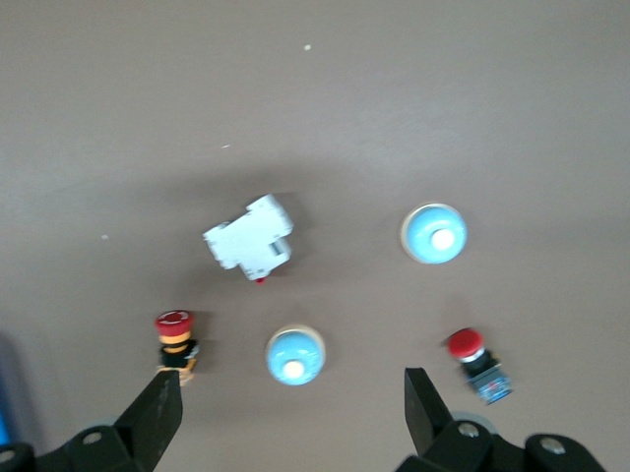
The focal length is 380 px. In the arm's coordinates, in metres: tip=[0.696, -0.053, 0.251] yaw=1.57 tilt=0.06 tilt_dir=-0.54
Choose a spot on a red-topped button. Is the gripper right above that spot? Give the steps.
Red-topped button: at (467, 341)
Where the gripper would land: (312, 252)
Offset right in the picture ~ 0.166 m
Offset up in the picture ~ -0.095 m
Picture right, in the arm's axes = (cos(yaw), sin(yaw)) = (cos(1.57), sin(1.57)) = (0.001, 1.000)
Picture up, in the arm's axes = (-sin(yaw), cos(yaw)) = (-1.000, 0.001)
Move = offset right * picture right + offset up * picture up = 0.166 * (0.001, 1.000) + (-0.095) * (-1.000, 0.001) = (0.095, 0.166) m
Target = tip + move = (0.696, -0.053) + (0.095, 0.166) = (0.791, 0.113) m
Length of the move = sqrt(0.095**2 + 0.166**2) = 0.191 m
Lined up (within 0.02 m)? 0.191 >= 0.02, so no
